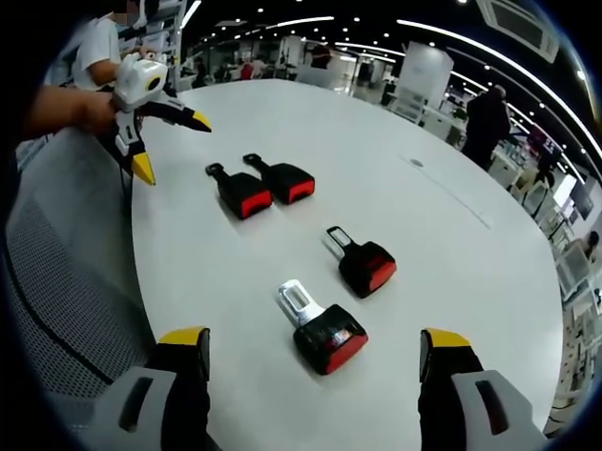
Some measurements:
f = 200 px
How much is the distance from the spot at pixel (x=255, y=73) to the spot at pixel (x=312, y=382)? Measure in centimetres. 579.2 cm.
In terms of distance from the camera, does the spot at pixel (x=150, y=193) exceed the spot at pixel (x=344, y=65)? Nope.
What's the 3D distance the spot at pixel (x=450, y=182) to the spot at pixel (x=150, y=193)? Measure in centimetres. 69.8 cm.
